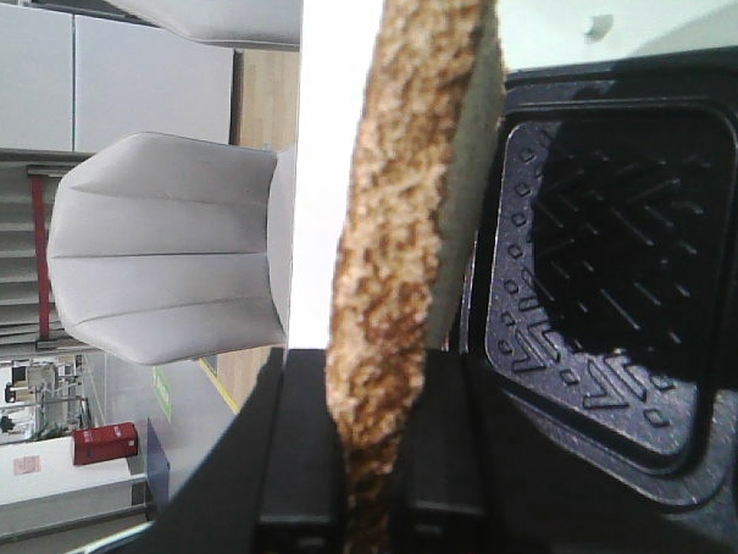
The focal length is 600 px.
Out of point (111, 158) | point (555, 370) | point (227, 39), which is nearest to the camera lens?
point (555, 370)

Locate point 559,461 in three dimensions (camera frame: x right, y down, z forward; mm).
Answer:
(25, 25, 82)

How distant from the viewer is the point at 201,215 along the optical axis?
1363 millimetres

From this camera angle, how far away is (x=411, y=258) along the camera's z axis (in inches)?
3.38

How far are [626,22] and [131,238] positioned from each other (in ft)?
4.26

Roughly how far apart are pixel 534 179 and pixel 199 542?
186 millimetres

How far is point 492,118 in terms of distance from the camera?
105 millimetres

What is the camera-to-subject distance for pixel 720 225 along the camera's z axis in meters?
0.16

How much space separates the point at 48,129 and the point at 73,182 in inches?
61.23

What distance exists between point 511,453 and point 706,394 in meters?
0.11

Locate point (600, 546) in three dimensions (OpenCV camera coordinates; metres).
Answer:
(0.025, 0.029, 0.067)

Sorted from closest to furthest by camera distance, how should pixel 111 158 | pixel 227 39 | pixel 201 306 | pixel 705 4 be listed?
pixel 705 4
pixel 227 39
pixel 111 158
pixel 201 306

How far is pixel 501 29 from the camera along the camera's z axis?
0.741 ft

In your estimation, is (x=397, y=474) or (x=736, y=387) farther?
(x=736, y=387)

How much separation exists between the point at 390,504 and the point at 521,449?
0.02m

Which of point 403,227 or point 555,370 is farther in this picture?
point 555,370

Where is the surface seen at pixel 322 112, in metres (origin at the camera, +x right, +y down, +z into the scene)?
(-0.039, -0.136, 0.492)

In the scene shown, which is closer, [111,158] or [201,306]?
[111,158]

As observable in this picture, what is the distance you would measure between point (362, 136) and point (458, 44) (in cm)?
1.7

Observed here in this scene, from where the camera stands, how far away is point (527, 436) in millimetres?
87

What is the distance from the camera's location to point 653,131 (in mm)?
178

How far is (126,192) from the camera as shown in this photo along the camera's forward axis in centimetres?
128.5

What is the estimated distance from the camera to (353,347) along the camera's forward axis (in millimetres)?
90
